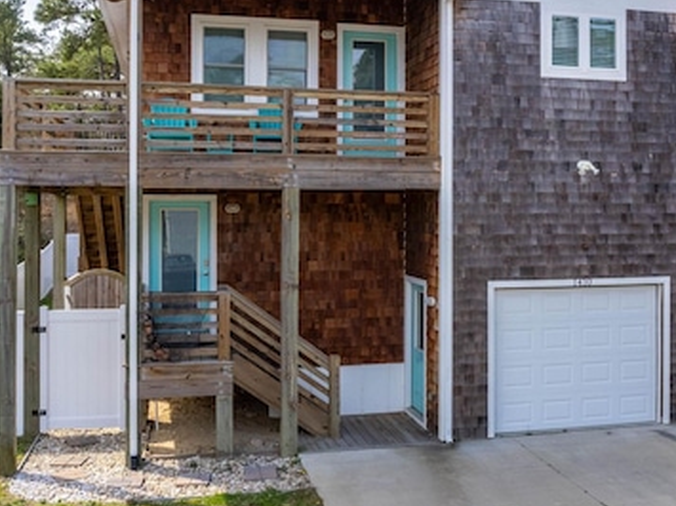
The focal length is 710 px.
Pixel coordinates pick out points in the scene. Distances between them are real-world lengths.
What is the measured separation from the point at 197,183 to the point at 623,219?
5671 millimetres

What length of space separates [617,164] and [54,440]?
26.9ft

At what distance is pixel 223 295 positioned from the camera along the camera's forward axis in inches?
347

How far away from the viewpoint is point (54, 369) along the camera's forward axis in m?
9.49

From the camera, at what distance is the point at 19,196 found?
29.6 feet

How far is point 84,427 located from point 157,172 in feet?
12.0

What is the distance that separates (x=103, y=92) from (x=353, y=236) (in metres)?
3.92

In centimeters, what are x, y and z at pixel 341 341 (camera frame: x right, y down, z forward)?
(6, 127, 1040)

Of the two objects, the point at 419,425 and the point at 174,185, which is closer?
the point at 174,185

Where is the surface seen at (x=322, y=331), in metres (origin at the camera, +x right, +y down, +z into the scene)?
(-0.21, 1.13, 10.35)

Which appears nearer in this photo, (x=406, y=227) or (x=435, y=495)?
(x=435, y=495)

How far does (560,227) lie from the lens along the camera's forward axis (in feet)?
30.8

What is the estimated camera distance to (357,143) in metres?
10.1

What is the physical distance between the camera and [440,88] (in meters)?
9.05

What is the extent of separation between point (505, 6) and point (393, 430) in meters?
5.83

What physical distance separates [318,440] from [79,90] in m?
5.20

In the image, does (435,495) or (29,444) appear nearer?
(435,495)

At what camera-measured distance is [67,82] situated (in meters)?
8.12

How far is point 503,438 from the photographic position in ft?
30.5

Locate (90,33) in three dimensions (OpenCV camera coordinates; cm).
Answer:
(-1091, -973, 3130)

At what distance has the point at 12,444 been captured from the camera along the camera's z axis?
8.05m
